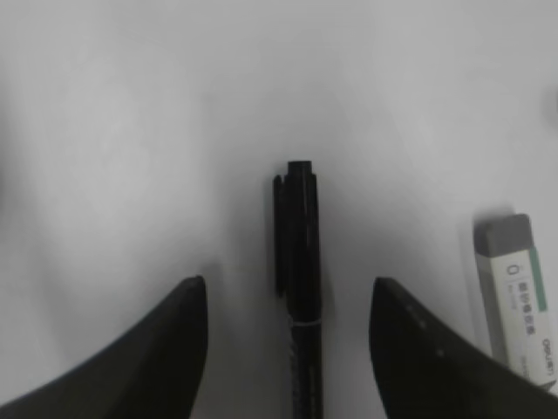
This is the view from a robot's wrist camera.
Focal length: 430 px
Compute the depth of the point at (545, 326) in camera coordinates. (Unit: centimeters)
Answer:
Approximately 13.9 cm.
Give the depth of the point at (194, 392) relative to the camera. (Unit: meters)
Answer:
Approximately 0.107 m.
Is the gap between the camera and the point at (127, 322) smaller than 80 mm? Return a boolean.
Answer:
False
